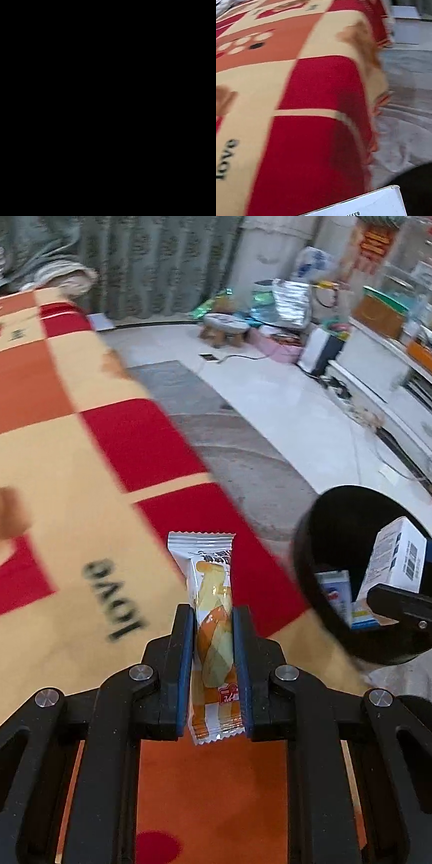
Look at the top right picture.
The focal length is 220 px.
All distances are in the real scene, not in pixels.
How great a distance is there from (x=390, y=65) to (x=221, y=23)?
34.23 inches

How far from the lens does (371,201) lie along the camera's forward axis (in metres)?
0.094

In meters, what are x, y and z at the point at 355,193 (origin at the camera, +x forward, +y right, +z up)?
(0.222, 0.033, -0.090)

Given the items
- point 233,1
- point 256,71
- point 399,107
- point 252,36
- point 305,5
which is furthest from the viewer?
point 233,1

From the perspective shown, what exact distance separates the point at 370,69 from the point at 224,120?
313mm

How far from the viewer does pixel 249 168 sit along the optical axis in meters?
0.214

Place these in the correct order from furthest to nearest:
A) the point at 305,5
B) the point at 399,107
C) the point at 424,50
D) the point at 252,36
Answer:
the point at 424,50, the point at 399,107, the point at 305,5, the point at 252,36

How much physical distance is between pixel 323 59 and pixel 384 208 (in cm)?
28.6

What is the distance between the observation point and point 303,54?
0.374m

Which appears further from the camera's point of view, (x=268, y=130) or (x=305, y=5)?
(x=305, y=5)

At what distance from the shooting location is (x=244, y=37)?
0.539 meters

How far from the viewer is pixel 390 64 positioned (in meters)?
1.196

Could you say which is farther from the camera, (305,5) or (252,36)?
(305,5)

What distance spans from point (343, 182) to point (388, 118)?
72.8cm

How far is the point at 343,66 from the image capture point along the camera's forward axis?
326mm

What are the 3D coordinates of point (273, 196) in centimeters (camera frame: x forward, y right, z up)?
(18.4, -4.6, -7.7)

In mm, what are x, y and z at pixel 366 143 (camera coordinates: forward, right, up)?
(325, 63, -51)

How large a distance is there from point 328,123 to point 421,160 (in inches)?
23.58

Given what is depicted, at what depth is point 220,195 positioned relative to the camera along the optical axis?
19.6 cm

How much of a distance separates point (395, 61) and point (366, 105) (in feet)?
3.128

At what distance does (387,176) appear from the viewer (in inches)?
27.39

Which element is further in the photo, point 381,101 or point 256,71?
point 381,101

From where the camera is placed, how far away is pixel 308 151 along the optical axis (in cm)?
21.6
